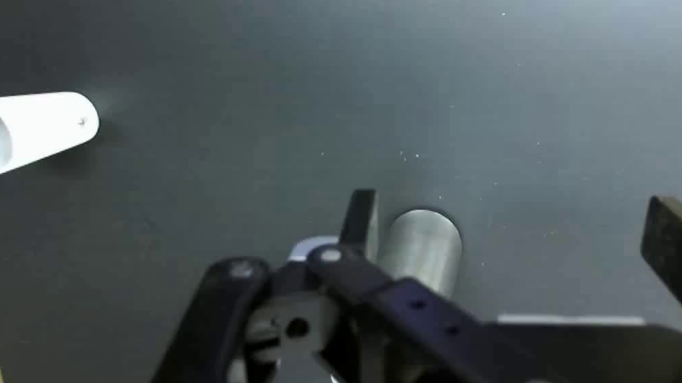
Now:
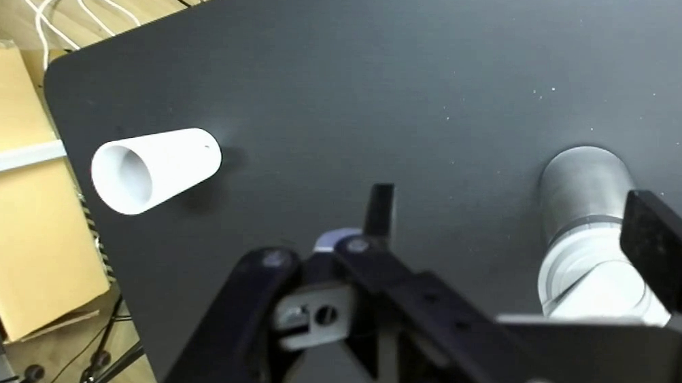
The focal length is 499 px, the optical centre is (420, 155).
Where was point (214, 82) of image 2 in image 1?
[105, 55]
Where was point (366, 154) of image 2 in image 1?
[242, 163]
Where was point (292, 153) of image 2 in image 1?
[170, 143]
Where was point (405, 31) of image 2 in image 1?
[302, 66]
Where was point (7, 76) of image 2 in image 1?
out of view
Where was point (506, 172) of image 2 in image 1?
hidden
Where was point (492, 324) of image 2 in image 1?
on the gripper
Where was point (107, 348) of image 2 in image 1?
out of view
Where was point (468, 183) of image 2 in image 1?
[328, 213]
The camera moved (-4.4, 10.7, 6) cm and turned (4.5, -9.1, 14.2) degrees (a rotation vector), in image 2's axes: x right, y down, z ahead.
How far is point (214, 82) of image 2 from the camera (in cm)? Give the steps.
Same point in image 1: (105, 55)
Lens distortion: small
With the camera's turn undone = (105, 55) rotated by (-4.5, 9.1, -14.2) degrees = (199, 165)
Parallax in y = 165 - 82 = 83 px
Pixels from centre = 165 - 155 = 10 px
Depth = (focal length * move down - pixels from centre * move ahead) / parallax = (499 * 10.7 - 10 * 6) / 83 = (5339.3 - 60) / 83 = 5279.3 / 83 = 63.6 cm
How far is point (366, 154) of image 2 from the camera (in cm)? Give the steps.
Same point in image 1: (242, 163)
Lens distortion: small
With the camera's turn undone = (242, 163) rotated by (-4.5, 9.1, -14.2) degrees = (337, 233)
Parallax in y = 233 - 154 = 79 px
Pixels from centre = 233 - 155 = 78 px
Depth = (focal length * move down - pixels from centre * move ahead) / parallax = (499 * 10.7 - 78 * 6) / 79 = (5339.3 - 468) / 79 = 4871.3 / 79 = 61.7 cm
